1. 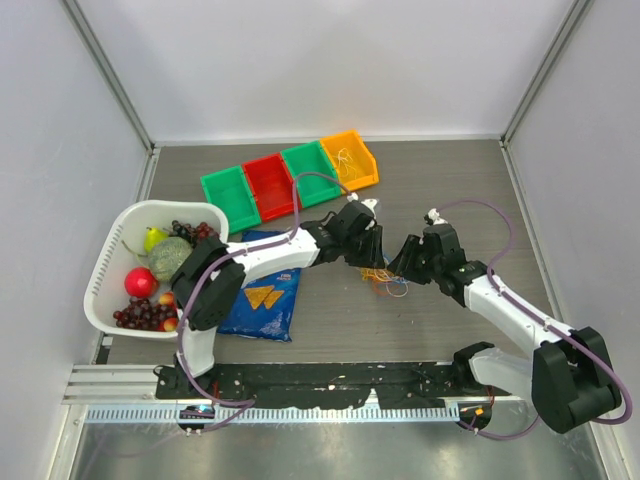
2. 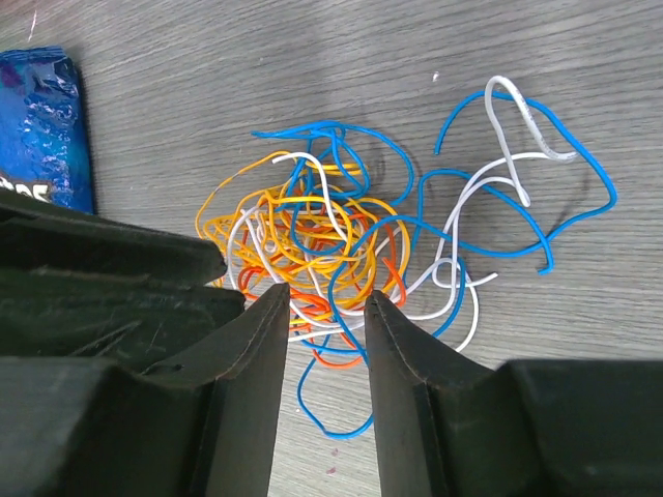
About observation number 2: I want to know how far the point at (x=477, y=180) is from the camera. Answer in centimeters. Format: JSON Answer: {"value_cm": 17.0}
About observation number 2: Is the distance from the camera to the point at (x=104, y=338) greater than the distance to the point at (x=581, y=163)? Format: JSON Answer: {"value": false}
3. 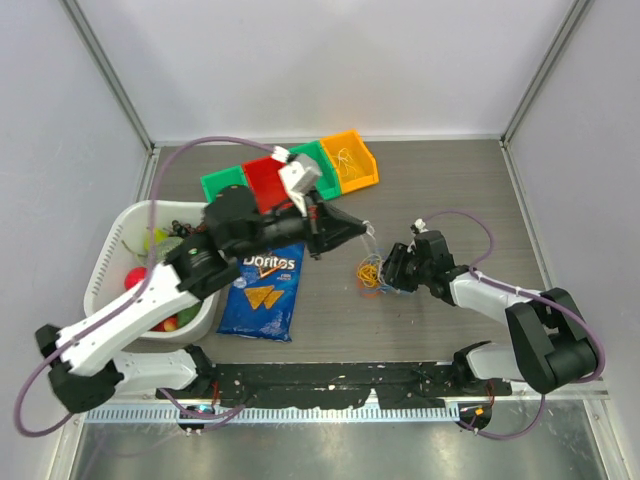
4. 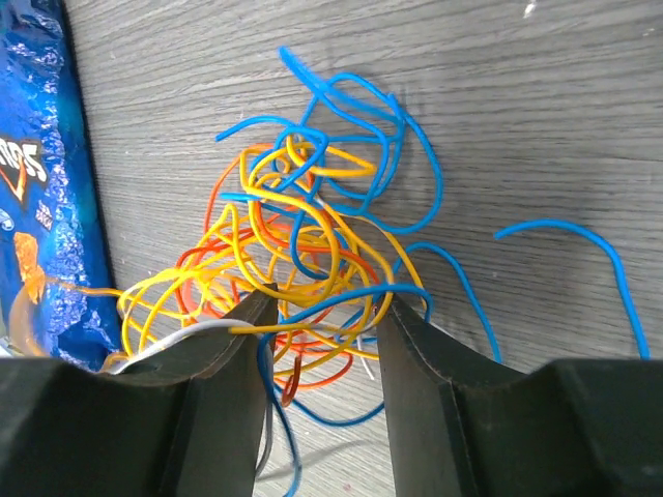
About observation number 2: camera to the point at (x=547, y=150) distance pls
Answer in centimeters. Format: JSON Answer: {"value_cm": 13.9}
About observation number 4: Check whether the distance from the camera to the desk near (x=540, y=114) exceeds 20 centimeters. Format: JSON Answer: {"value": false}
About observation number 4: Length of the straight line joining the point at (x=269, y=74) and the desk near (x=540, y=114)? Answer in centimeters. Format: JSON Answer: {"value_cm": 9.8}
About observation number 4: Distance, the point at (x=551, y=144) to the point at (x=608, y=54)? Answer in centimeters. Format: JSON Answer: {"value_cm": 2.3}
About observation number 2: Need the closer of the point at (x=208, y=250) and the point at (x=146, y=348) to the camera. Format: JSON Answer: {"value": "point at (x=146, y=348)"}
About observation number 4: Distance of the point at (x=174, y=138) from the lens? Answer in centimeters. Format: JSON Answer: {"value_cm": 20.5}
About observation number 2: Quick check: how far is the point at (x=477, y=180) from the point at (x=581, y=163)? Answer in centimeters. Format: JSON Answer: {"value_cm": 3.8}
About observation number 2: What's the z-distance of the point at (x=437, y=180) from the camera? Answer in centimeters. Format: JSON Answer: {"value_cm": 17.8}
